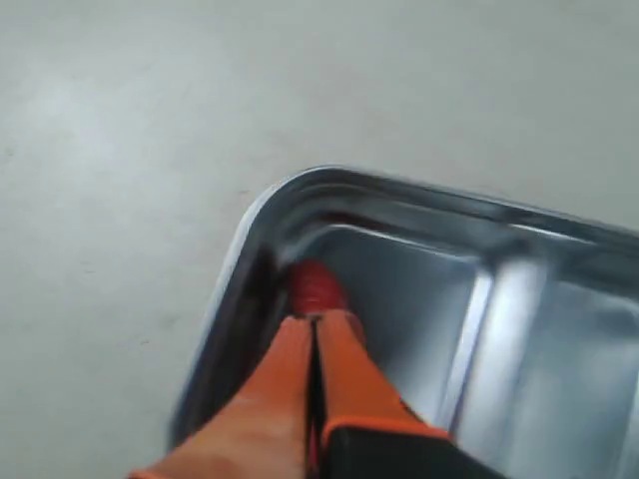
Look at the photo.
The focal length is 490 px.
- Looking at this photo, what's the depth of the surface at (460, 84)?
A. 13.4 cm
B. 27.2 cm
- B
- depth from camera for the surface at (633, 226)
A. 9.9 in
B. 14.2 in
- A
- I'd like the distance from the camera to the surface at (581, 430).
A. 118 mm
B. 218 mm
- B
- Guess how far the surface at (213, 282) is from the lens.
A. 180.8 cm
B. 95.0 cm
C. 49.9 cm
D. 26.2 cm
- D
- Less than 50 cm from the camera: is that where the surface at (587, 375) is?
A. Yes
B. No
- A
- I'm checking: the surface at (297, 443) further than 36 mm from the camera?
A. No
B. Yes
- B
